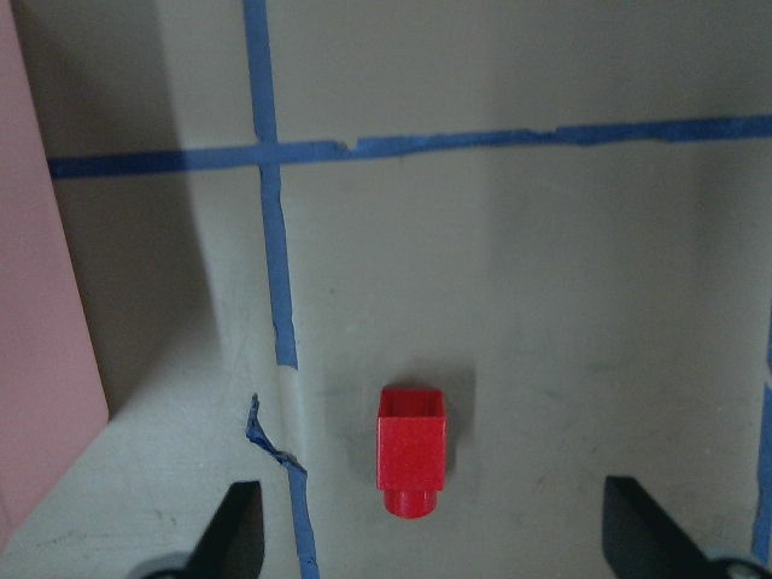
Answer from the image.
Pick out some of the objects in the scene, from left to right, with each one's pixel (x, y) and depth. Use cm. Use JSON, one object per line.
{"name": "pink box", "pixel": [52, 401], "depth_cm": 23.8}
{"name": "blue tape", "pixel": [269, 151], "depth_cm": 25.6}
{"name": "blue tape", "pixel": [278, 221], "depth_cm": 26.3}
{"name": "blue tape", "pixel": [305, 550], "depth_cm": 30.2}
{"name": "red plastic block", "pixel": [411, 423], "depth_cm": 25.1}

